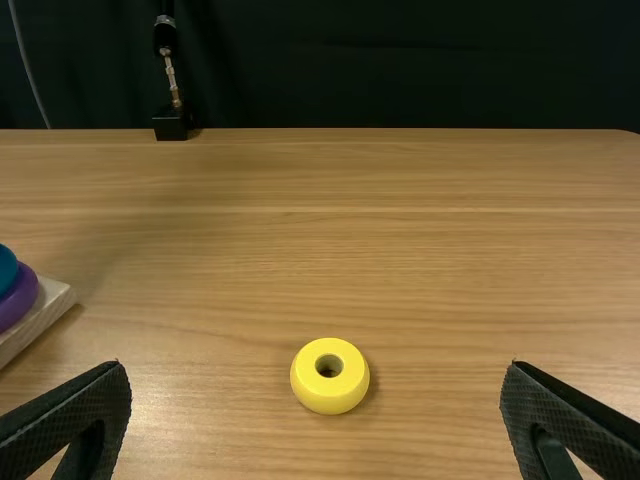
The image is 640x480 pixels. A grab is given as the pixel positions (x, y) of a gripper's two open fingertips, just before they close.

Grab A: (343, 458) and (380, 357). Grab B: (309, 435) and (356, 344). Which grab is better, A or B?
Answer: B

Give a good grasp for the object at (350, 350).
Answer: [[274, 381], [385, 385]]

